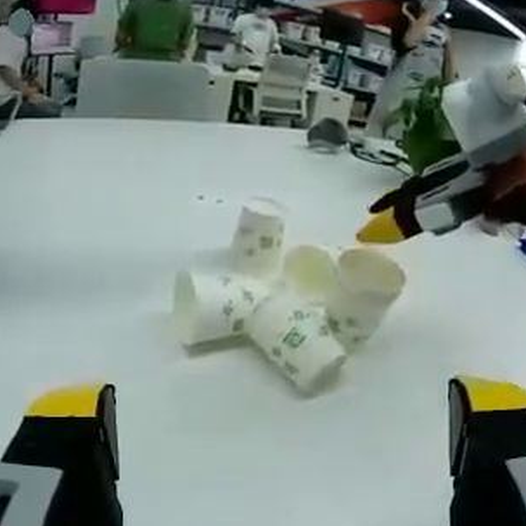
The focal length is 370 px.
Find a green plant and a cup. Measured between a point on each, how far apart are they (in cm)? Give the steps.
Green plant: pixel (428, 139), depth ≈ 81.1 cm
Cup: pixel (289, 329), depth ≈ 32.0 cm
Difference in the image plane ≈ 44.8 cm
Depth difference = 81.1 - 32.0 = 49.1 cm
Distance = √(difference in the image plane² + depth difference²) = √(44.8² + 49.1²) = 66.5 cm
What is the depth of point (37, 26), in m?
1.961
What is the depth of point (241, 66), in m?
3.330
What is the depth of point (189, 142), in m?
0.950
